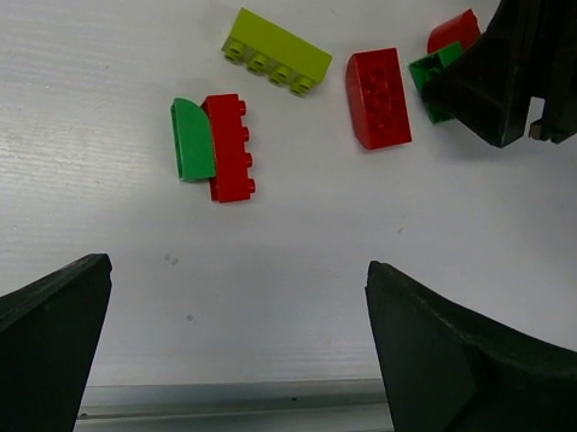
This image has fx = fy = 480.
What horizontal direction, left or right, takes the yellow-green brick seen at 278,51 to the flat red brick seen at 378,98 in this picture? right
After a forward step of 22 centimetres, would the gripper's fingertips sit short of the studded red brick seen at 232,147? no
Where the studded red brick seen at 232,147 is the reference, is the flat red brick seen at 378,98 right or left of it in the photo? right
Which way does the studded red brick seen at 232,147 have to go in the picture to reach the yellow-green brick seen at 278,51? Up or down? up
